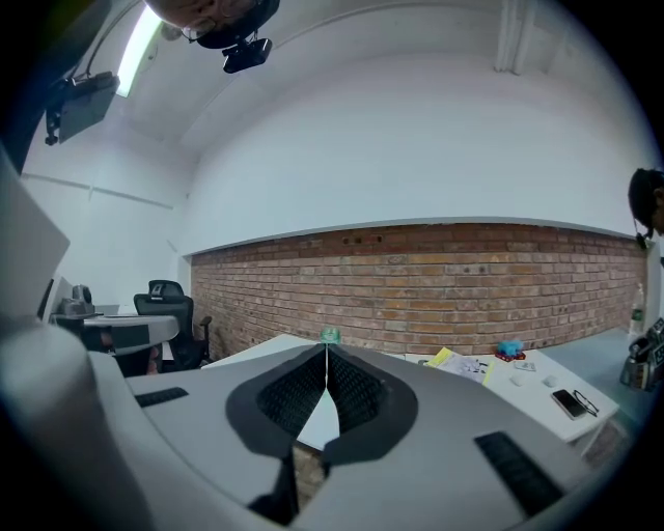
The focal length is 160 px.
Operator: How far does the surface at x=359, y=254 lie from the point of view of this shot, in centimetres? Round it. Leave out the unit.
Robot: 88
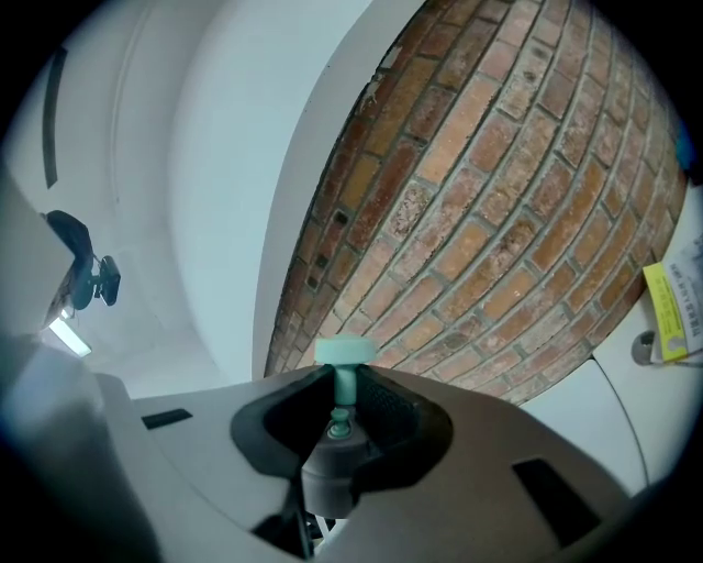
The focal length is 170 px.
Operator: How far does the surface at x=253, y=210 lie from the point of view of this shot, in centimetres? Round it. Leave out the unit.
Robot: 28
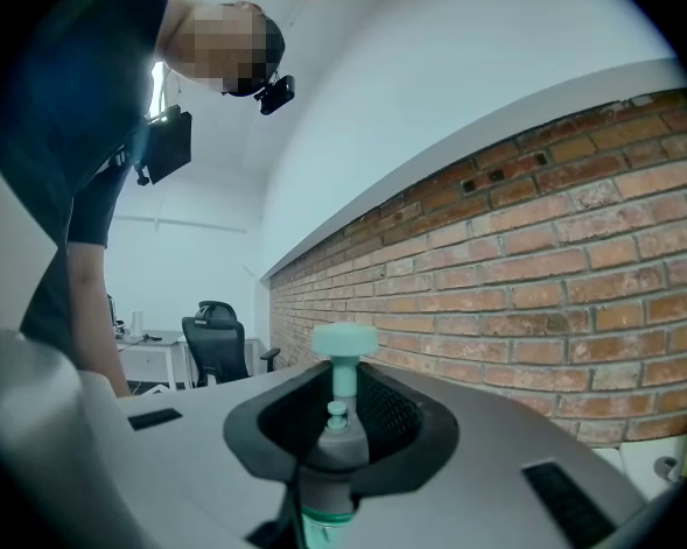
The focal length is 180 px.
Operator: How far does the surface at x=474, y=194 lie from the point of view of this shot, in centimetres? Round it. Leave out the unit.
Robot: 37
